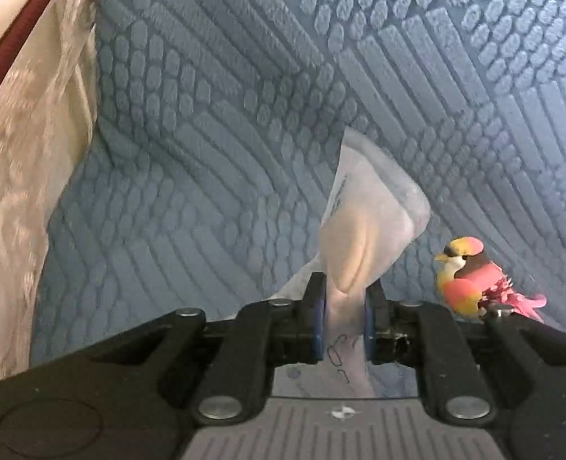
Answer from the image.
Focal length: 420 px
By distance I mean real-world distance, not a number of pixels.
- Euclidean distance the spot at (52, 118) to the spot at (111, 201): 5.1 cm
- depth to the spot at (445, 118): 17.5 cm
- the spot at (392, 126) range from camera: 18.1 cm
